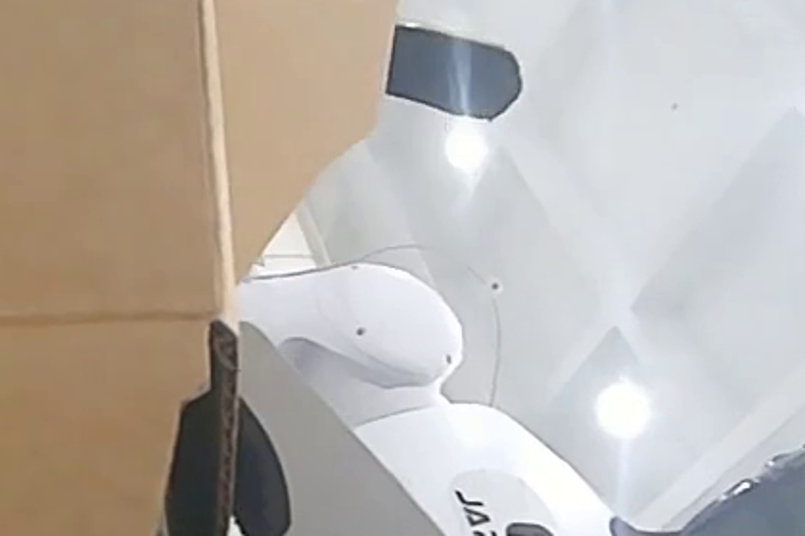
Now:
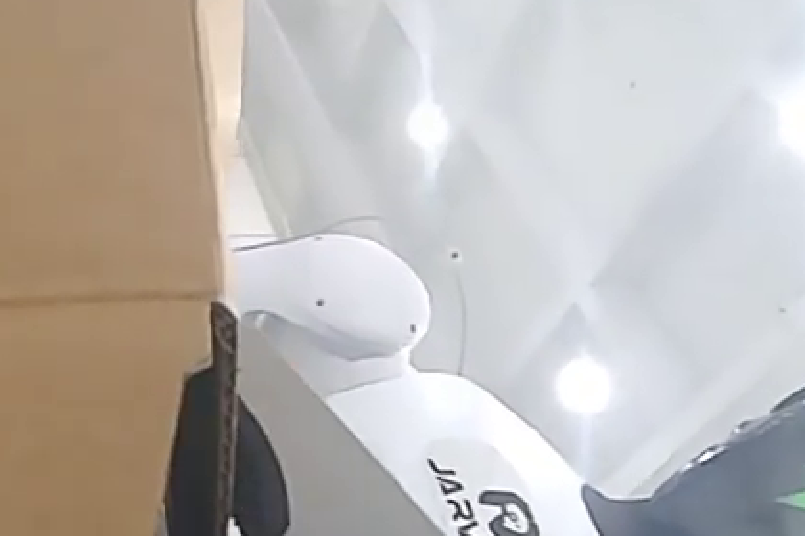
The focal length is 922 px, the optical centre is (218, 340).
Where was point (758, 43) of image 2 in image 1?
[802, 64]
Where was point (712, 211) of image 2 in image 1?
[755, 234]
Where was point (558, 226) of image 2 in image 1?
[598, 248]
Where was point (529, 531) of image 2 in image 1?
out of view
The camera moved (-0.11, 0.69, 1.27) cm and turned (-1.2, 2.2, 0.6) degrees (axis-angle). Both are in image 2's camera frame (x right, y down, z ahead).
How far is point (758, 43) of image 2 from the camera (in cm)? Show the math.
Match in image 1: (802, 64)
Lens distortion: too large to triangulate
Depth by eye ~ 439.5 cm
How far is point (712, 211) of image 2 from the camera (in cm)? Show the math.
Match in image 1: (755, 234)
Lens distortion: too large to triangulate
Depth by eye ~ 467.3 cm
